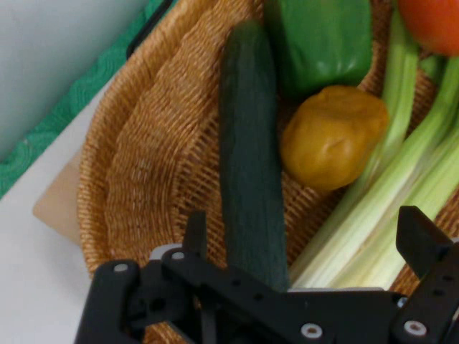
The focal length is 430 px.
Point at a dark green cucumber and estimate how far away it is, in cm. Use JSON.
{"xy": [252, 208], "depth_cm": 25.6}
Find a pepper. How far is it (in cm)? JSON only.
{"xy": [320, 39], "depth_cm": 28.1}
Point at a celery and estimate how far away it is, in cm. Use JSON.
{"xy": [320, 270], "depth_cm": 26.6}
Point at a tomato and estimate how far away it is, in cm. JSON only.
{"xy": [431, 19], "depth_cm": 28.3}
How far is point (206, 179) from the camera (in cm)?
32.2
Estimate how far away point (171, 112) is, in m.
0.311
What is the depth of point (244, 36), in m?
0.304
